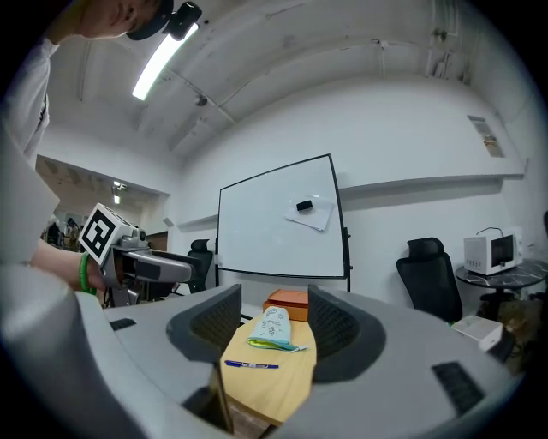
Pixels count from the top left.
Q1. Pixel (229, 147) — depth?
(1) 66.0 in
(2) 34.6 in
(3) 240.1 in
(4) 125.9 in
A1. (1)

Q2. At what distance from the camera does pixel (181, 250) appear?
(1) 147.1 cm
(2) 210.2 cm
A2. (2)

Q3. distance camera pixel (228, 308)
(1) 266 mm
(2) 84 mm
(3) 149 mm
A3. (2)

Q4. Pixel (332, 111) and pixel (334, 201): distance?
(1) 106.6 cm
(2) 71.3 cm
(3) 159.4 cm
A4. (1)

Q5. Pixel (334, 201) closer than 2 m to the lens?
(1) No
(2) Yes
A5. (2)

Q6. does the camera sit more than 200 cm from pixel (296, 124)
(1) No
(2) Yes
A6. (1)

